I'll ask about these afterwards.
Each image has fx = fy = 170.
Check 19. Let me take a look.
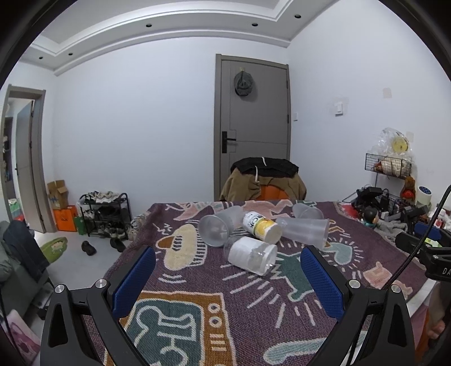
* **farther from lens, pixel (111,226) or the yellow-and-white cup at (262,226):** pixel (111,226)
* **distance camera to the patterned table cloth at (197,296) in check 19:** 0.9 ft
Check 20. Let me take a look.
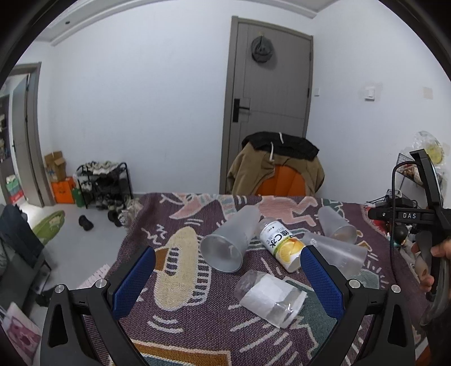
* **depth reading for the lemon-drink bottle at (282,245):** 1.0 ft
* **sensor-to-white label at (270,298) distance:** 0.7 ft
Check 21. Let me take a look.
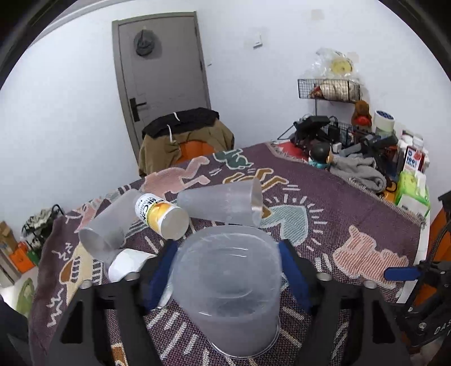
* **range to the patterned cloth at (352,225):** 0.8 ft
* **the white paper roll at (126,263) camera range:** 0.6 ft
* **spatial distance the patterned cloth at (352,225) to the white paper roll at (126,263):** 1.2 ft
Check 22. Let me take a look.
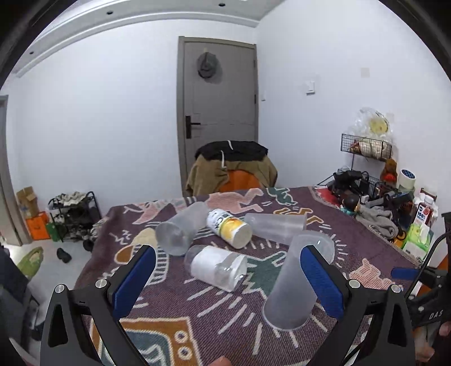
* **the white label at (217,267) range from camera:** 0.9 ft
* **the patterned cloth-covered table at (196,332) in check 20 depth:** 0.7 ft
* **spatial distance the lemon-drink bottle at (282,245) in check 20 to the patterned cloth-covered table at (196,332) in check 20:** 0.7 ft
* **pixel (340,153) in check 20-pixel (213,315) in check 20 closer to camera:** pixel (213,315) in check 20
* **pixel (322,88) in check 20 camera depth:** 4.0 ft
